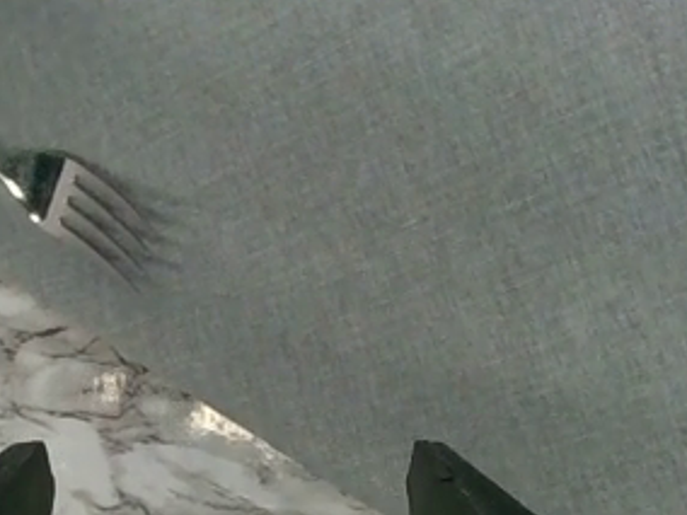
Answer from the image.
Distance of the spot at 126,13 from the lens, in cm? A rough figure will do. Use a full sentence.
The distance from the camera to the spot at 126,13 is 28 cm.
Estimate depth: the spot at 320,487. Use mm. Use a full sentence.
The spot at 320,487 sits 274 mm from the camera.
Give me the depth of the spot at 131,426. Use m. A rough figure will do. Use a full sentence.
The z-distance from the camera to the spot at 131,426 is 0.30 m.
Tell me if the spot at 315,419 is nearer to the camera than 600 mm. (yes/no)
Yes
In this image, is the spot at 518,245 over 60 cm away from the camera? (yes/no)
No
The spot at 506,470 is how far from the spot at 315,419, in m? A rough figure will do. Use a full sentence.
The distance from the spot at 315,419 to the spot at 506,470 is 0.06 m.
